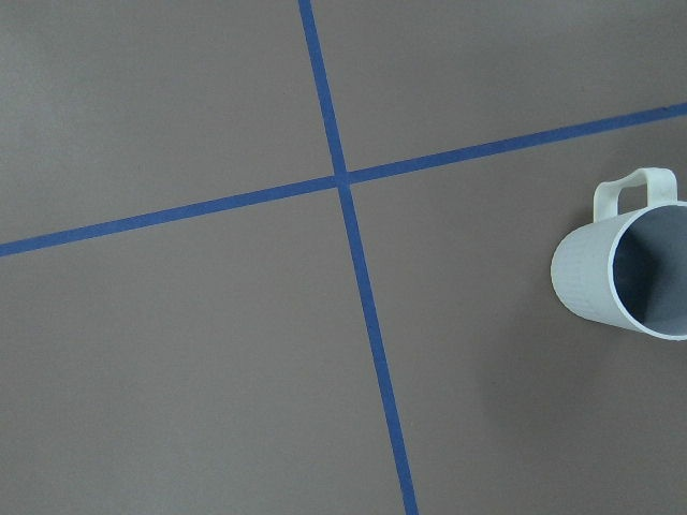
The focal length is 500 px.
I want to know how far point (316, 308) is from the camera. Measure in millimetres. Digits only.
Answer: 401
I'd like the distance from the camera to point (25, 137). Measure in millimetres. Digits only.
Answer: 408
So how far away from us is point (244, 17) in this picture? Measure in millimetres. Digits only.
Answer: 409
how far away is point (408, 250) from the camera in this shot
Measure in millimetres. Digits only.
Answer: 402
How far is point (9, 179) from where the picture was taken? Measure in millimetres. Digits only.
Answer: 407
